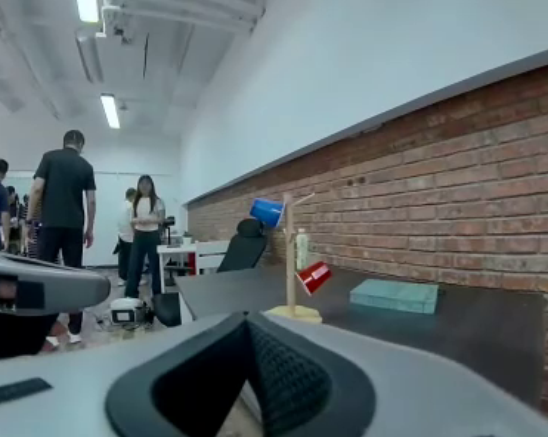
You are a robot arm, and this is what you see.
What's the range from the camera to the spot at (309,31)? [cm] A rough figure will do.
108 centimetres.
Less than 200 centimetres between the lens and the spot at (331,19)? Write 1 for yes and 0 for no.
1
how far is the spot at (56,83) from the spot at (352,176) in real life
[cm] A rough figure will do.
495 centimetres.
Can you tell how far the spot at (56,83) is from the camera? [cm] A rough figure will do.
245 centimetres.
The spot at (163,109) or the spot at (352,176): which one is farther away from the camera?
The spot at (163,109).
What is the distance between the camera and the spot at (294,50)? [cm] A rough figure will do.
121 centimetres.
